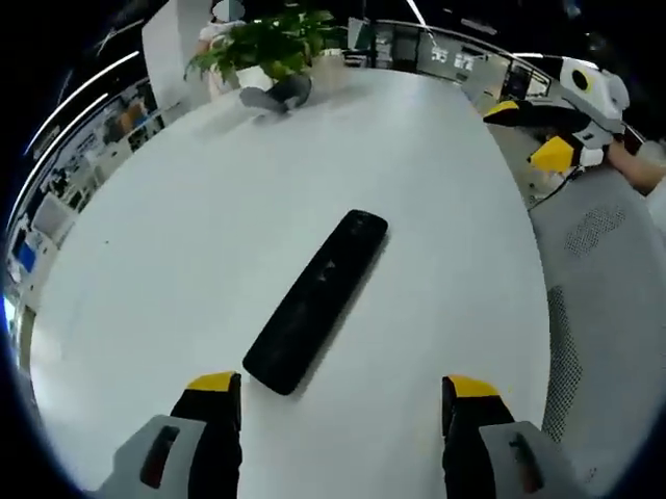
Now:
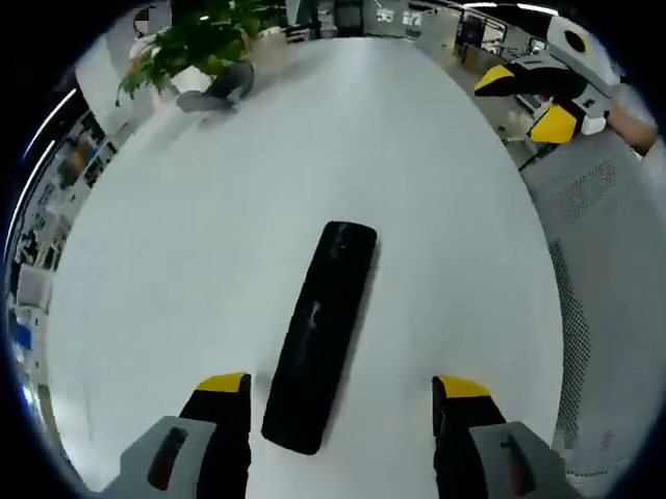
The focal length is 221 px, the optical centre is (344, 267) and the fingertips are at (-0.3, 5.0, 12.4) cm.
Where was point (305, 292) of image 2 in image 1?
[311, 267]
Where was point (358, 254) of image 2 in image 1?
[368, 234]
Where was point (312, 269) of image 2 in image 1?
[325, 248]
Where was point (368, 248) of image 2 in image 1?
[378, 233]
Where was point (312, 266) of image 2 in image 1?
[325, 245]
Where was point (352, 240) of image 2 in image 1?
[367, 226]
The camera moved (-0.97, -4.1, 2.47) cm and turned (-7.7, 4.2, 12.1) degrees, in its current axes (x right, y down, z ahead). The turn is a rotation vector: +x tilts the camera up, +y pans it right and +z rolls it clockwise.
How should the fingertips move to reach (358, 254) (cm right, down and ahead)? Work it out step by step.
Same point in image 1: (368, 234)
Lens distortion: small
Corrected for the turn = (368, 234) rotated by (7.7, -4.2, -12.1) degrees = (341, 200)
Disparity in y = 200 - 254 = -54 px
Pixels from centre = 200 - 267 = -67 px
Depth = (focal length * move down - pixels from centre * move ahead) / disparity = (221 * (-4.1) - (-67) * 2.47) / (-54) = (-906.1 - (-165.49)) / (-54) = -740.61 / (-54) = 13.7 cm
Right of the camera = (x - centre x) * depth / focal length = (358 - 344) * 13.7 / 221 = 0.9 cm
Down from the camera = (y - centre y) * depth / focal length = (254 - 267) * 13.7 / 221 = -0.8 cm
Offset = (right, down, depth) - fingertips = (0.9, -0.8, 13.7) - (-0.3, 5.0, 12.4) = (1.2, -5.8, 1.3) cm
Between the fingers? no
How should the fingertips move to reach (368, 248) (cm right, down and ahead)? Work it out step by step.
Same point in image 1: (378, 233)
Lens distortion: small
Corrected for the turn = (378, 233) rotated by (7.7, -4.2, -12.1) degrees = (351, 197)
Disparity in y = 197 - 248 = -51 px
Pixels from centre = 197 - 267 = -70 px
Depth = (focal length * move down - pixels from centre * move ahead) / disparity = (221 * (-4.1) - (-70) * 2.47) / (-51) = (-906.1 - (-172.9)) / (-51) = -733.2 / (-51) = 14.4 cm
Right of the camera = (x - centre x) * depth / focal length = (368 - 344) * 14.4 / 221 = 1.6 cm
Down from the camera = (y - centre y) * depth / focal length = (248 - 267) * 14.4 / 221 = -1.2 cm
Offset = (right, down, depth) - fingertips = (1.6, -1.2, 14.4) - (-0.3, 5.0, 12.4) = (1.9, -6.2, 2.0) cm
Between the fingers? no
